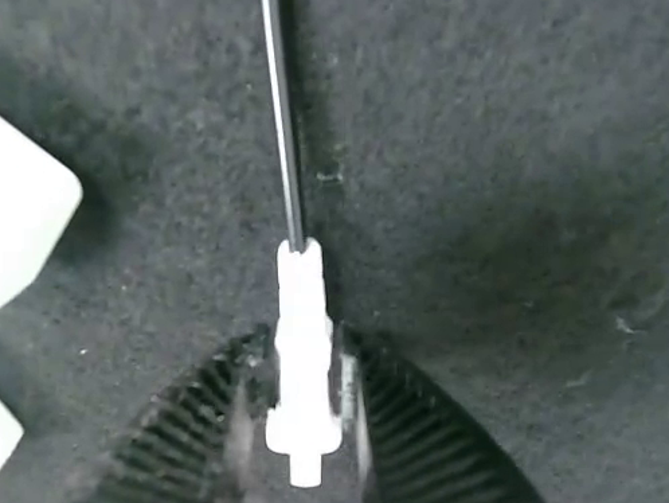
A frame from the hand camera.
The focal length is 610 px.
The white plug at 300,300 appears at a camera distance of 4.4 in.
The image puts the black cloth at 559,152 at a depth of 4.0 in.
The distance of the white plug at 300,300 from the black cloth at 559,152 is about 2.0 in.
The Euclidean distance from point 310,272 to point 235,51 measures 1.6 in.
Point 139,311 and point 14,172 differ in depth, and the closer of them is point 14,172.
